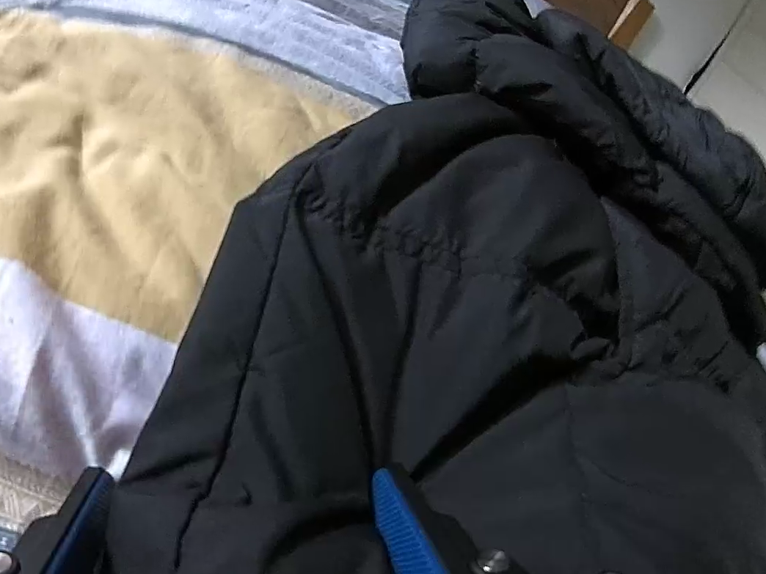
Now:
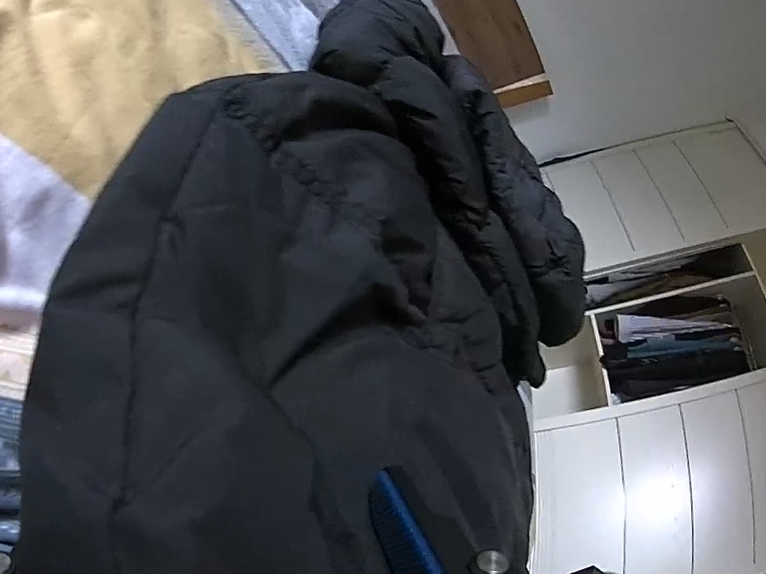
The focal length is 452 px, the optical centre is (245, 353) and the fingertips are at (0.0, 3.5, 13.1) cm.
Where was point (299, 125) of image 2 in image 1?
[391, 184]
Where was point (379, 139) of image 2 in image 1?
[500, 145]
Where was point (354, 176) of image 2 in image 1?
[474, 214]
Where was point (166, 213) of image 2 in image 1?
[248, 363]
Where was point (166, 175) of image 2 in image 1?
[237, 322]
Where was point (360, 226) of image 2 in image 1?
[492, 277]
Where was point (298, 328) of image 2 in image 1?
[429, 438]
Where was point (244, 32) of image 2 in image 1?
[318, 91]
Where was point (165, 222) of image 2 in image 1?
[248, 373]
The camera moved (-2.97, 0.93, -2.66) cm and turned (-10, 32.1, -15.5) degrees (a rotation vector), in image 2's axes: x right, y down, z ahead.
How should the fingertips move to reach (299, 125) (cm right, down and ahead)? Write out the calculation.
Same point in image 1: (391, 184)
Lens distortion: too large to triangulate
Depth by eye ≈ 15.7 cm
Right of the camera ≈ 2.1 cm
Down from the camera ≈ -8.7 cm
From the fingertips = (right, down, depth) − fingertips = (2.1, -8.7, 15.7) − (0.0, 3.5, 13.1) = (2.1, -12.2, 2.6) cm
Between the fingers? no
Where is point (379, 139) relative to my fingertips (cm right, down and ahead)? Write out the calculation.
Same point in image 1: (500, 145)
Lens distortion: too large to triangulate
Depth by eye ≈ 19.6 cm
Right of the camera ≈ 6.5 cm
Down from the camera ≈ -10.4 cm
From the fingertips = (right, down, depth) − fingertips = (6.5, -10.4, 19.6) − (0.0, 3.5, 13.1) = (6.5, -13.9, 6.5) cm
Between the fingers? no
